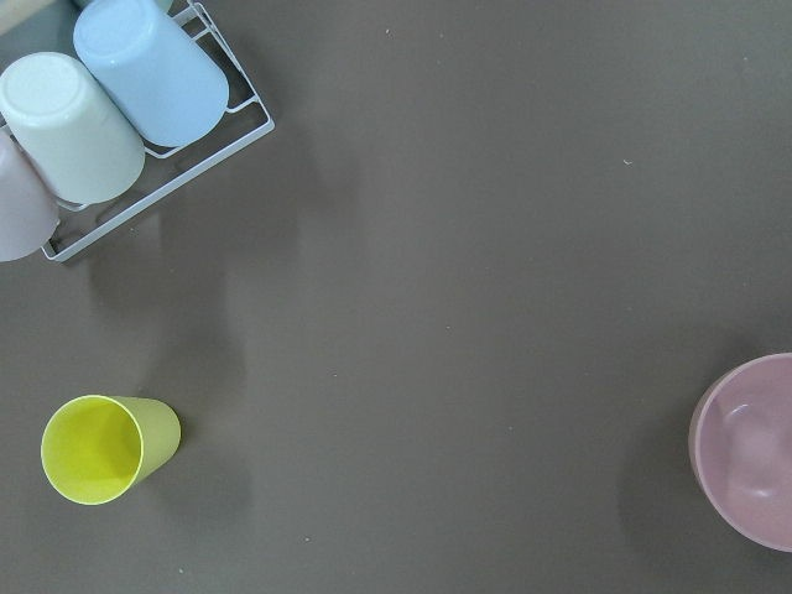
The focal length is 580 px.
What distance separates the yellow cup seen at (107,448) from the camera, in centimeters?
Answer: 44.8 centimeters
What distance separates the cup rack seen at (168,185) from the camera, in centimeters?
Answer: 48.1 centimeters
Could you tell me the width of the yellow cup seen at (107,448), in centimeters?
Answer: 9.6 centimeters
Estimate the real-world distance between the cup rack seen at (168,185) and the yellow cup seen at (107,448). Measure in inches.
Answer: 8.6 inches
